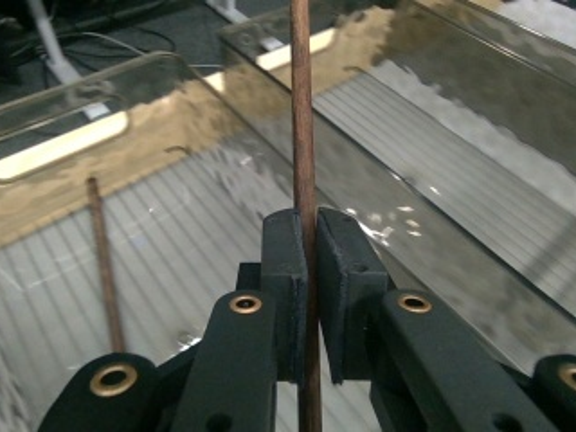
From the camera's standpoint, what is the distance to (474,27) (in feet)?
0.963

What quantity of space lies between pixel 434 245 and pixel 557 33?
1.141ft

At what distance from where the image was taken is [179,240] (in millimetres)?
236

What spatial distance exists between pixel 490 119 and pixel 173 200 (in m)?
0.243

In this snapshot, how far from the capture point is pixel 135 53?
4.712ft

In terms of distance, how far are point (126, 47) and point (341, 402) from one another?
1583 mm

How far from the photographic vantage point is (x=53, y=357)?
191 mm

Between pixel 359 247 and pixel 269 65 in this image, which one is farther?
pixel 269 65

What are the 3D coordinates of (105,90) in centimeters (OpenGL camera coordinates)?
(-10.4, 7.1, -21.6)

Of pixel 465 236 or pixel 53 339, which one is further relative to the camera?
pixel 53 339

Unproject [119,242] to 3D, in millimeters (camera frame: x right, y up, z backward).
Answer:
(-102, -16, -231)

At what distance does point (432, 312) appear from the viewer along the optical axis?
68 mm

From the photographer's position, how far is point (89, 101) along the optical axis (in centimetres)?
21.2

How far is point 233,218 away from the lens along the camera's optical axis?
0.249m

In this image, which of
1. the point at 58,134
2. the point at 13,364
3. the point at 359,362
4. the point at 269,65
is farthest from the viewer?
the point at 269,65

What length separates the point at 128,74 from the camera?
0.720 ft

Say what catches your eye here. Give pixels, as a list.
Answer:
- thin brown wooden chopstick [301, 117]

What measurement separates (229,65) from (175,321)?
0.160 m
